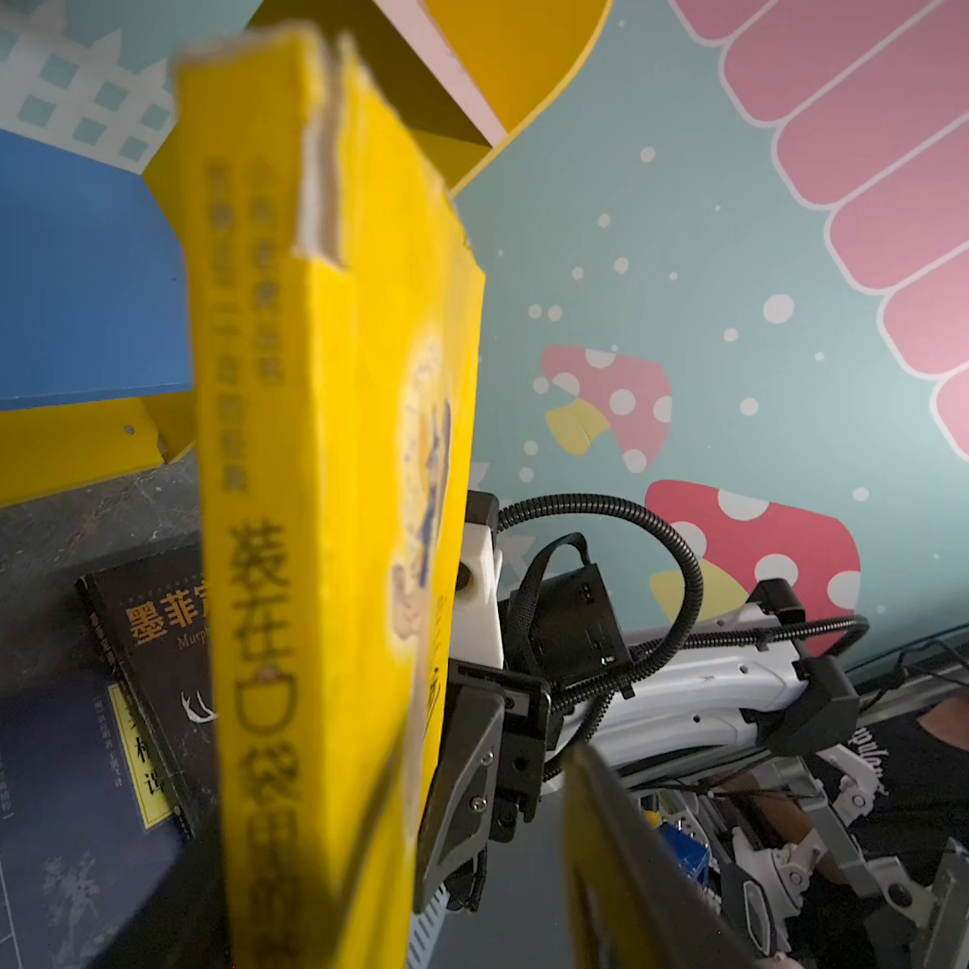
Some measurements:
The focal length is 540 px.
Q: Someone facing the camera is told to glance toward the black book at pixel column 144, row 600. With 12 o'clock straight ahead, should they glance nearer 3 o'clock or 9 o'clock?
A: 3 o'clock.
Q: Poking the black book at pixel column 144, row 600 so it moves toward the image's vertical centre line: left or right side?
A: Left.
